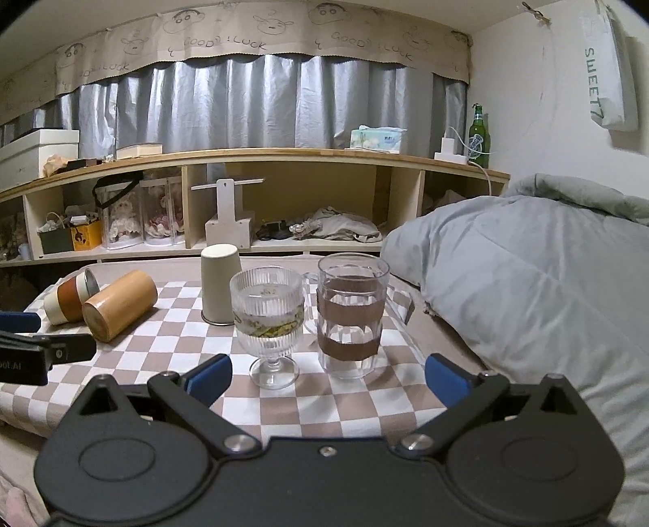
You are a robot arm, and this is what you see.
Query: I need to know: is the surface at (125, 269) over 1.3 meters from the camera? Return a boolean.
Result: false
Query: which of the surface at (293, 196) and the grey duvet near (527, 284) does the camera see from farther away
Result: the surface at (293, 196)
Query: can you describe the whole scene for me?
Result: a black gripper with blue-tipped fingers faces a cloth-covered surface holding several cups and glasses, two of the cups tipped over. behind it is a low wooden shelf full of odds and ends, under a silvery curtain with a cartoon-print valance. grey bedding is heaped on the right, and a white bag hangs on the wall above it.
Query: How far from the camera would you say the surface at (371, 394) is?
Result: about 0.311 meters
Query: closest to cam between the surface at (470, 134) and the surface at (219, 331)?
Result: the surface at (219, 331)
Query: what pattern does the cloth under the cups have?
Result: a brown and white checkered pattern
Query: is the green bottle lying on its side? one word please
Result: no
